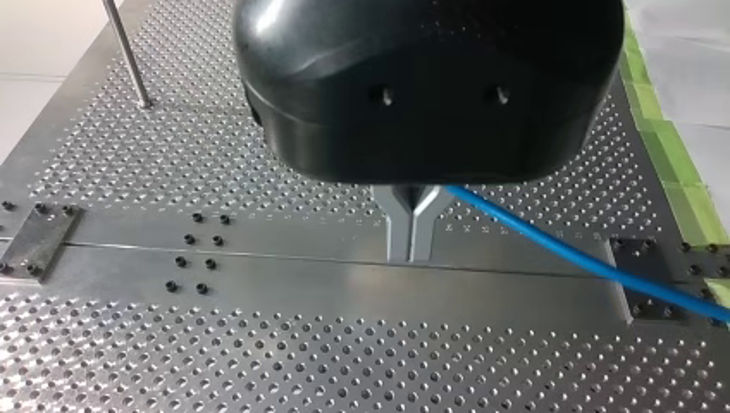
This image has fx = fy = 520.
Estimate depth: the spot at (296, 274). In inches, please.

20.9

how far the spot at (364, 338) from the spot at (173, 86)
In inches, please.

18.5

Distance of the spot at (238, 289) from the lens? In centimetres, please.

51.8

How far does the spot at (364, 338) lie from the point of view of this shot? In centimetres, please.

48.6

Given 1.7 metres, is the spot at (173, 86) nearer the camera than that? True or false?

true

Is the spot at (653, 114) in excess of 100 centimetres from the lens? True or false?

false

